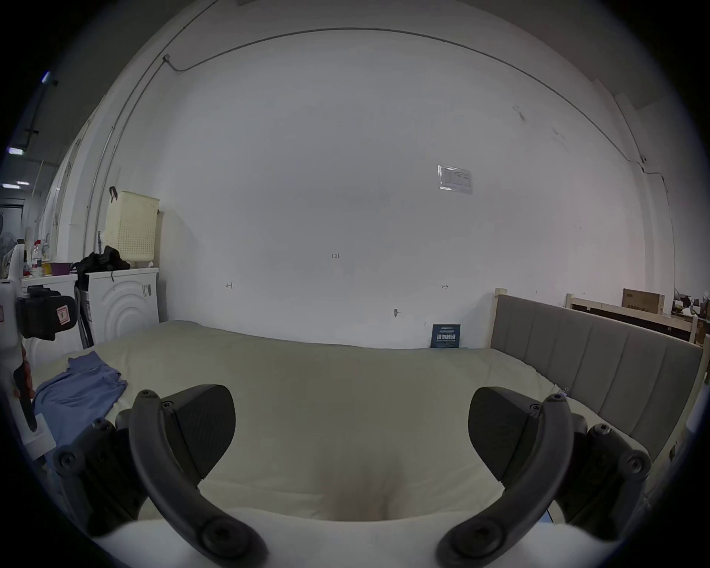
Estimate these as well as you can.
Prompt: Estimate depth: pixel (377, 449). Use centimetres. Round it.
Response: 38 centimetres.

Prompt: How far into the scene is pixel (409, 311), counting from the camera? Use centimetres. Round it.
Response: 112 centimetres.

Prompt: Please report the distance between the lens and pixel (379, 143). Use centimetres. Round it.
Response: 105 centimetres.

